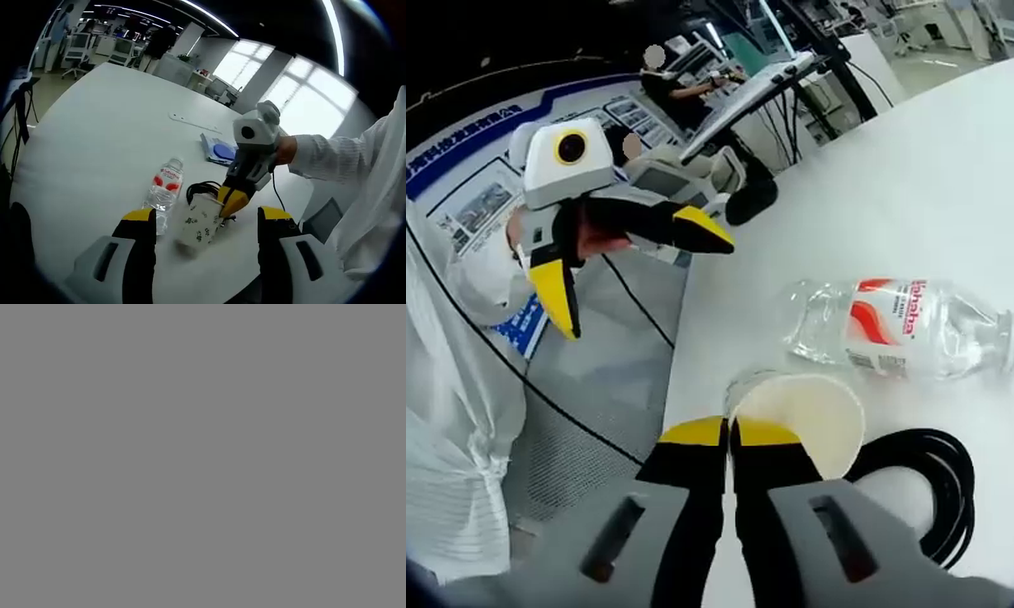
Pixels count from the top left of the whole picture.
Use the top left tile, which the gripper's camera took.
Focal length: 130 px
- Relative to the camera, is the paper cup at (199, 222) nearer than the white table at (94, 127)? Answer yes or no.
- yes
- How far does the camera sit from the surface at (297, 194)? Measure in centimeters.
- 69.9 cm
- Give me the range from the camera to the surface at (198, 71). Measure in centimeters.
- 327.7 cm
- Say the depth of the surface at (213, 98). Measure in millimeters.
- 2865 mm
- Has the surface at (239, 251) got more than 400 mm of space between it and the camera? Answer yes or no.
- no
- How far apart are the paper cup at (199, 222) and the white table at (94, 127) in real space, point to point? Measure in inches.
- 12.9 in
